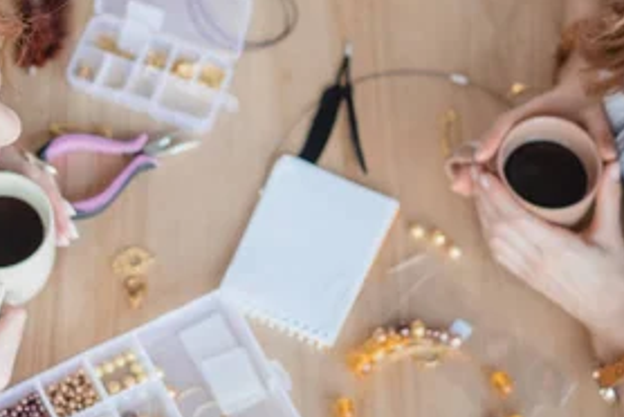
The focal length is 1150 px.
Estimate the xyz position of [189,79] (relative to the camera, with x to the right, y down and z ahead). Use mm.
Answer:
(-129, -136, 1206)

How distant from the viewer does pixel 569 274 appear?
1107 millimetres

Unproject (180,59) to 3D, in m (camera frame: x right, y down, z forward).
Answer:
(-0.14, -0.16, 1.23)

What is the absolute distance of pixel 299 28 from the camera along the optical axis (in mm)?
1247

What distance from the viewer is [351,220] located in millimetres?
1172

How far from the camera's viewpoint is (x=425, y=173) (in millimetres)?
1203

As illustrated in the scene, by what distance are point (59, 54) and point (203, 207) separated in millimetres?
226

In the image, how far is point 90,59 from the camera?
121 cm

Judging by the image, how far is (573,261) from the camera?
1.11 metres

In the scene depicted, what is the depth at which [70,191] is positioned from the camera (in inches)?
45.7

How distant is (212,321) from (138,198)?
0.50ft

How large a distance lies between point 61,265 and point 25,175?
0.33 feet

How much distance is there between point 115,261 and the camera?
1.14m

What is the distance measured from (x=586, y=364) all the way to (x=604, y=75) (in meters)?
0.31

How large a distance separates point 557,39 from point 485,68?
95 mm

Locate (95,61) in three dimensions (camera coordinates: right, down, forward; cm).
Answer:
(-23, -16, 122)

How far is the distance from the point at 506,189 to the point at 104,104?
43cm

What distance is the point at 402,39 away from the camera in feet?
4.11
